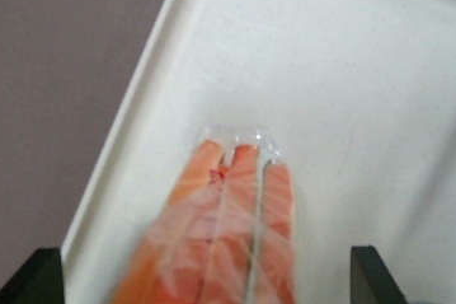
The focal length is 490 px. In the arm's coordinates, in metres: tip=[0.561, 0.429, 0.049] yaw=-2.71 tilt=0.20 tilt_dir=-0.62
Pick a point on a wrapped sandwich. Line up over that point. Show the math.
Wrapped sandwich: at (224, 288)
Spot straight below the gripper: (211, 251)
Error right in the picture ≈ 0.005 m
Error up in the picture ≈ -0.009 m
Picture right, in the arm's axes = (cos(yaw), sin(yaw)) = (cos(-2.71), sin(-2.71)) = (-0.908, -0.418)
Picture up, in the arm's axes = (-sin(yaw), cos(yaw)) = (0.418, -0.908)
Move = error right × picture right + error up × picture up = 0.005 × (-0.908, -0.418) + (-0.009) × (0.418, -0.908) = (-0.008, 0.006) m
Target = tip + move = (0.561, 0.429) + (-0.008, 0.006) = (0.553, 0.435) m
Distance to move = √((-0.008)² + 0.006²) = 0.010 m
Lined up already (within 0.02 m)? 0.010 < 0.02, so yes
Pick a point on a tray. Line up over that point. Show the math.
Tray: at (426, 97)
Spot straight below the gripper: (211, 251)
Error right in the picture ≈ 0.082 m
Error up in the picture ≈ 0.048 m
Picture right, in the arm's axes = (cos(yaw), sin(yaw)) = (cos(-2.71), sin(-2.71)) = (-0.908, -0.418)
Picture up, in the arm's axes = (-sin(yaw), cos(yaw)) = (0.418, -0.908)
Move = error right × picture right + error up × picture up = 0.082 × (-0.908, -0.418) + 0.048 × (0.418, -0.908) = (-0.054, -0.078) m
Target = tip + move = (0.561, 0.429) + (-0.054, -0.078) = (0.507, 0.351) m
Distance to move = √((-0.054)² + (-0.078)²) = 0.095 m
Lined up already (within 0.02 m)? 0.095 ≥ 0.02, so no
